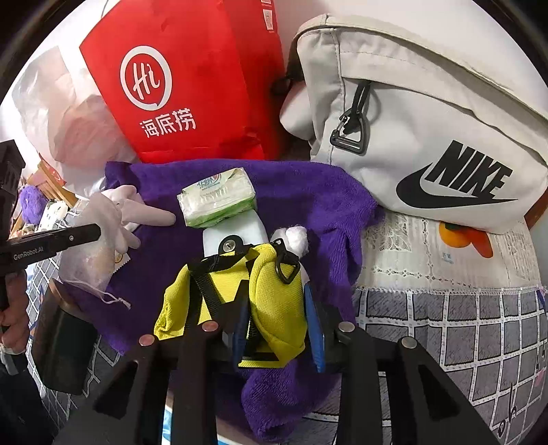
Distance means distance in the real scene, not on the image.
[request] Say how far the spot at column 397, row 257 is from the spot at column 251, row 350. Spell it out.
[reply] one hundred forty-five millimetres
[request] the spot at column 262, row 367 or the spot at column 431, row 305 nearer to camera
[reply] the spot at column 262, row 367
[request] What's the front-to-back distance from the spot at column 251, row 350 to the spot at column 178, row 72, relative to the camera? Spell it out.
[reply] forty-five millimetres
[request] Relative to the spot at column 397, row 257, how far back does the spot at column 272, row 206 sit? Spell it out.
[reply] thirty-five millimetres
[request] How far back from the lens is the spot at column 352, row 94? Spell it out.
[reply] one hundred thirty-six millimetres
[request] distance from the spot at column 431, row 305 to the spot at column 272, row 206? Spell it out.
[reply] one hundred seventy-two millimetres
